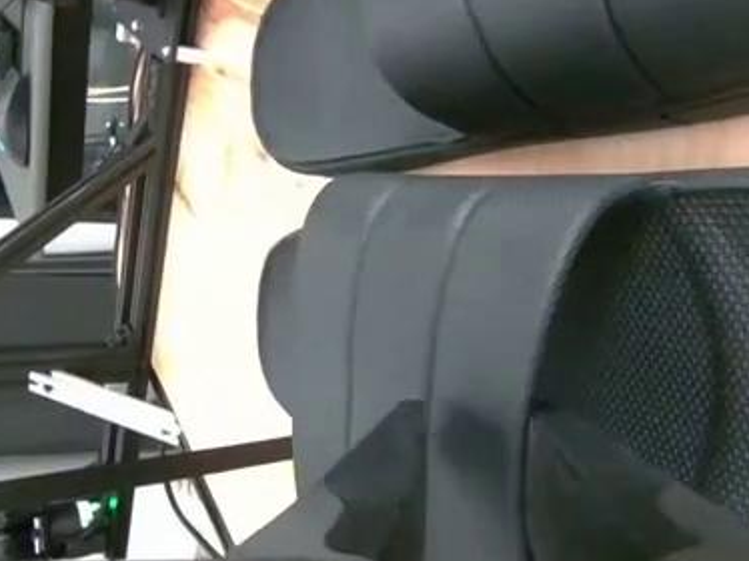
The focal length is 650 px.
Projected onto the approach axis, the distance from the fingertips to the wide black strap at pixel x=527, y=41 comes to twenty-five millimetres.
Projected onto the approach axis, the distance from the fingertips to the black slide at pixel x=441, y=55 comes to thirty-six millimetres.
From the hand camera's perspective, the wide black strap at pixel x=527, y=41 is offset from the gripper centerline by sixty millimetres up.
The left/right displacement of the wide black strap at pixel x=527, y=41 relative to the tool tip is eight millimetres right.
The left/right gap between the gripper fingers and the black slide at pixel x=441, y=55 measures six millimetres left.
